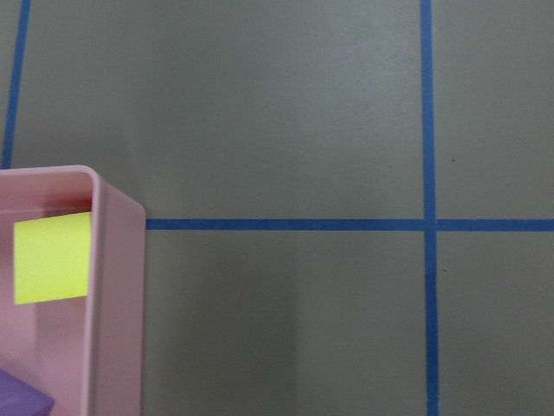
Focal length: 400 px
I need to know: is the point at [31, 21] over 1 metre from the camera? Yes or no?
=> No
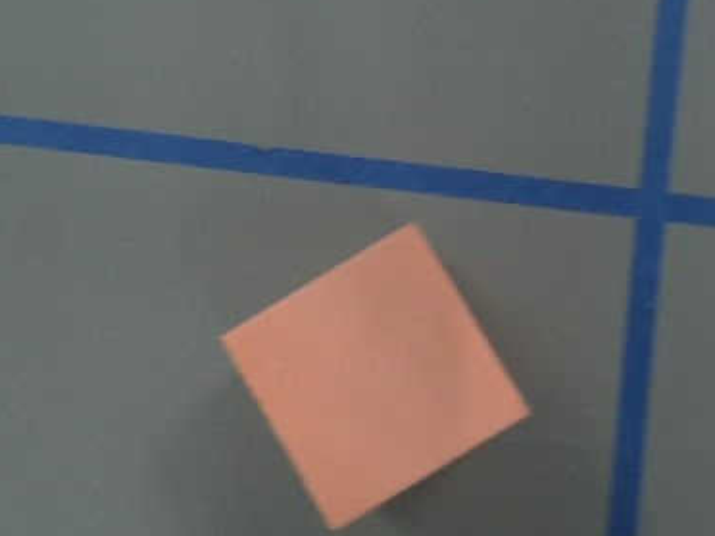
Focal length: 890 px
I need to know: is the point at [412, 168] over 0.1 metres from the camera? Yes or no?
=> Yes
